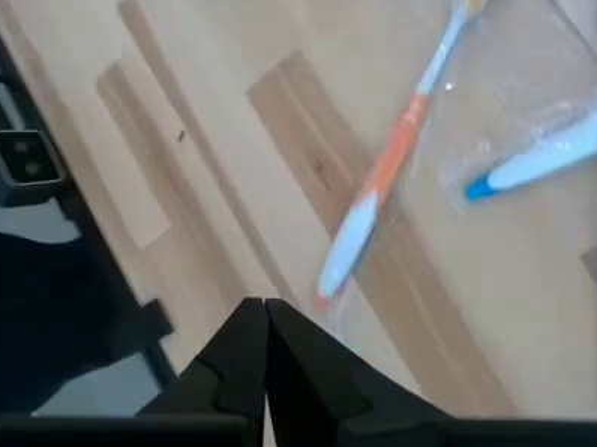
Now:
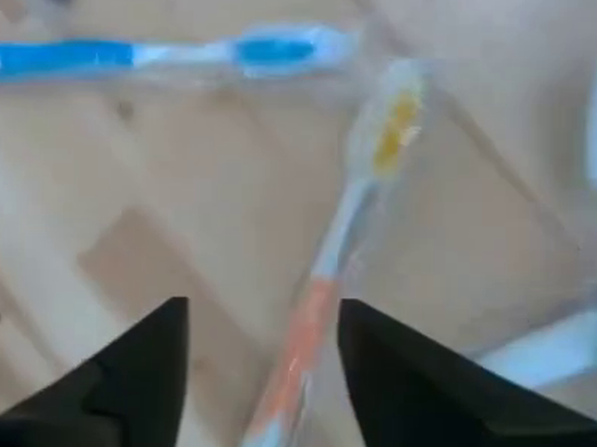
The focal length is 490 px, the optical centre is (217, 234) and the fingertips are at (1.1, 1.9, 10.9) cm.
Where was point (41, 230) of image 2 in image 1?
[226, 70]
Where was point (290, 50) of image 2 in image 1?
out of view
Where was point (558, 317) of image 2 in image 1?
[584, 116]
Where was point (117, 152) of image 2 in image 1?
[291, 13]
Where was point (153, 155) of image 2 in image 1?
[316, 14]
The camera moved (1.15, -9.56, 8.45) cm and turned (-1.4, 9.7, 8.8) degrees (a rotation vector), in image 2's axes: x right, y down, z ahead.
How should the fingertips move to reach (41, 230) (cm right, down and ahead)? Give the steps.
In image 1: (226, 70)
Lens distortion: small
With the camera's turn undone = (226, 70) rotated by (1.4, -9.7, -8.8) degrees = (116, 61)
Disparity in y = 61 - 230 = -169 px
Pixels from centre = 61 - 234 = -173 px
Depth = (focal length · move down - pixels from centre · move ahead) / disparity = (490 · (-9.56) - (-173) · 8.45) / (-169) = (-4684.4 - (-1461.85)) / (-169) = -3222.55 / (-169) = 19.1 cm
Right of the camera = (x - centre x) · depth / focal length = (41 - 217) · 19.1 / 490 = -6.9 cm
Down from the camera = (y - centre y) · depth / focal length = (230 - 234) · 19.1 / 490 = -0.2 cm
From the fingertips = (right, down, depth) - fingertips = (-6.9, -0.2, 19.1) - (1.1, 1.9, 10.9) = (-8.0, -2.1, 8.2) cm
Between the fingers? no
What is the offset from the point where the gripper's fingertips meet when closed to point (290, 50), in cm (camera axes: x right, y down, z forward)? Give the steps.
In image 1: out of view, so can't triangulate
Depth by eye ≈ 12.7 cm
Right of the camera = (x - centre x) · depth / focal length = (290 - 217) · 12.7 / 490 = 1.9 cm
Down from the camera = (y - centre y) · depth / focal length = (50 - 234) · 12.7 / 490 = -4.8 cm
From the fingertips = (right, down, depth) - fingertips = (1.9, -4.8, 12.7) - (1.1, 1.9, 10.9) = (0.8, -6.7, 1.8) cm
Between the fingers? no
